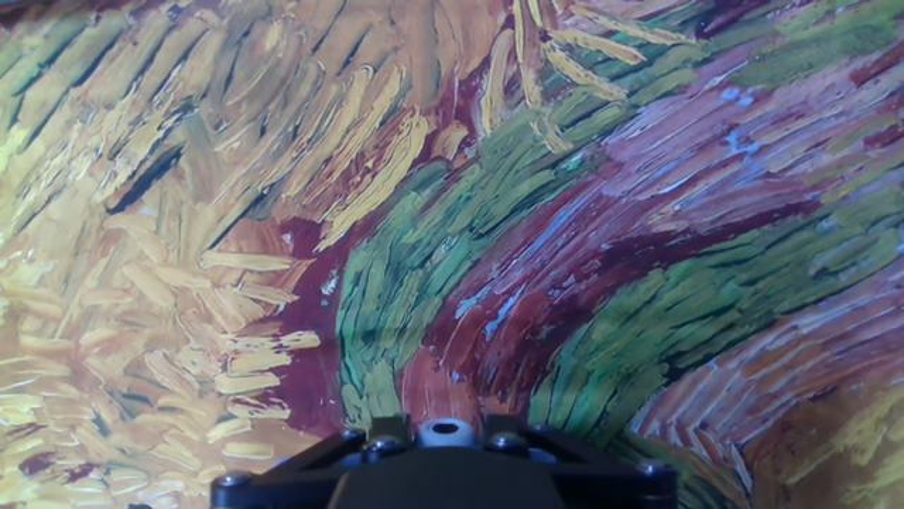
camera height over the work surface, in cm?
40.2
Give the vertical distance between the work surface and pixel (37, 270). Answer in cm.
0.0
